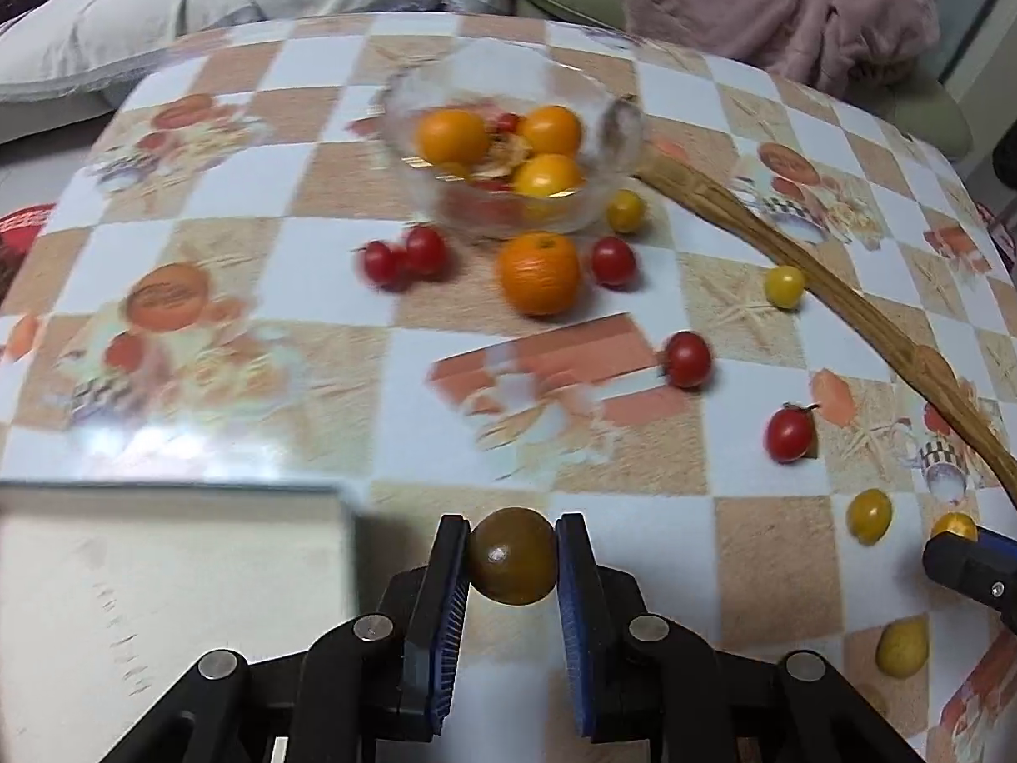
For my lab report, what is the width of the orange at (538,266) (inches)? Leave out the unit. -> 1.3
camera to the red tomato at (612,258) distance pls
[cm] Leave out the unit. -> 21.7
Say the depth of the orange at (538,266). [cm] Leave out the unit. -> 19.7
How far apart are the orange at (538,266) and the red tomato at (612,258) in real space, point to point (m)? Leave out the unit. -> 0.041
